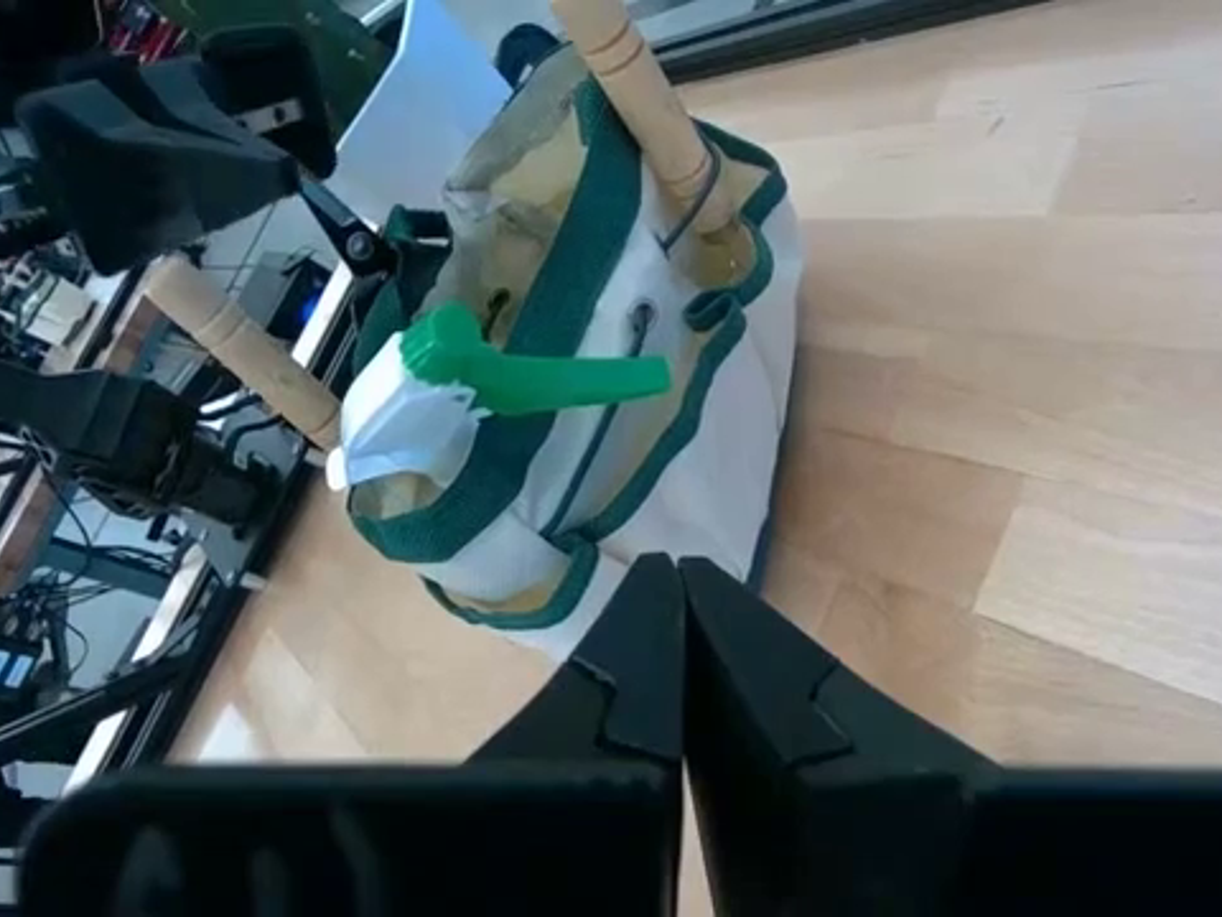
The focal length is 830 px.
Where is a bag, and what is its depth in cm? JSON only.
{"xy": [594, 485], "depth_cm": 24.1}
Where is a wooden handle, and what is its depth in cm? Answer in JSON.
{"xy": [604, 36], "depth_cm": 22.2}
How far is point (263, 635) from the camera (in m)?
0.597
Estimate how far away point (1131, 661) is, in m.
0.215
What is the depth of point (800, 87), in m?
0.412
